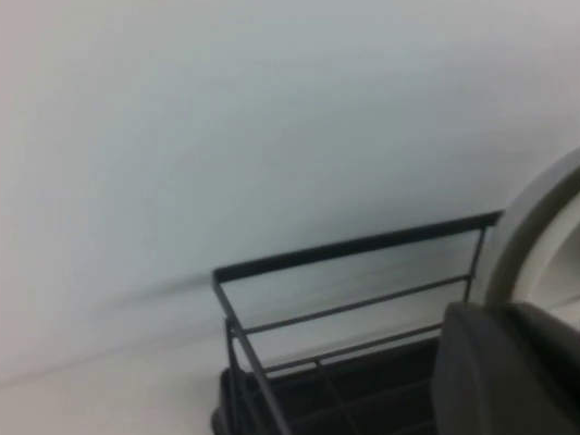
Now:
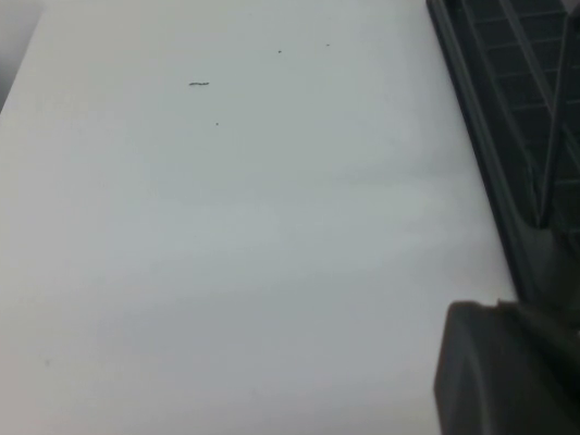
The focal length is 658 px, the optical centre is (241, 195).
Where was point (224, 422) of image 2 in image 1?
out of view
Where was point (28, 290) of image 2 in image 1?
out of view
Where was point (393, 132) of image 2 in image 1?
out of view
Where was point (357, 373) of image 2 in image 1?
out of view
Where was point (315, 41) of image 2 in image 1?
out of view
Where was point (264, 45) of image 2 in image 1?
out of view
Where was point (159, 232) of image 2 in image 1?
out of view
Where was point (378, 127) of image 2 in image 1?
out of view
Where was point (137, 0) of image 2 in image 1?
out of view
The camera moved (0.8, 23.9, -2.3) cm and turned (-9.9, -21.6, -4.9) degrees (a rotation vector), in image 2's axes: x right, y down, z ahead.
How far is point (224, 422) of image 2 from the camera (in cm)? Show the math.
Same point in image 1: out of view, so can't triangulate
Depth by eye ≈ 25.8 cm
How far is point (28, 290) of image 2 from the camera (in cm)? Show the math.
Same point in image 1: out of view, so can't triangulate
Depth by eye ≈ 32.3 cm
